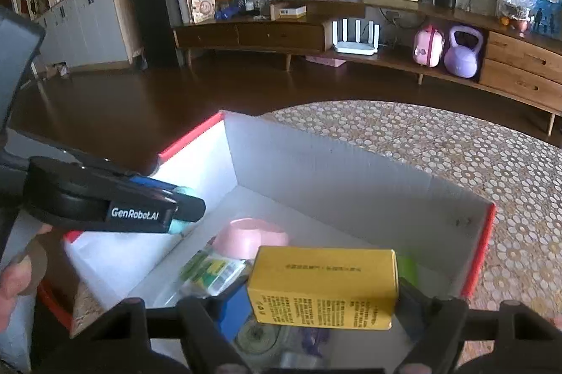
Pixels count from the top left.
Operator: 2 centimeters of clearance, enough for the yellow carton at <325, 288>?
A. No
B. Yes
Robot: A. No
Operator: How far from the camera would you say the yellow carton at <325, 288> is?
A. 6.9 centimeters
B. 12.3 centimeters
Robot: B. 12.3 centimeters
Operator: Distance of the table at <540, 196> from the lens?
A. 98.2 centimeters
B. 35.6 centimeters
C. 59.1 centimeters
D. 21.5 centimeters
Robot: B. 35.6 centimeters
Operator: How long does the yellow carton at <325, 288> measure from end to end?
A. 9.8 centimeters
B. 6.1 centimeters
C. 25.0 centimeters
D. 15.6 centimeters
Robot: B. 6.1 centimeters
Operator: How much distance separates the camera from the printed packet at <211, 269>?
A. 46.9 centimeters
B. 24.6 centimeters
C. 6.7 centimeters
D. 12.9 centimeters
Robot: B. 24.6 centimeters
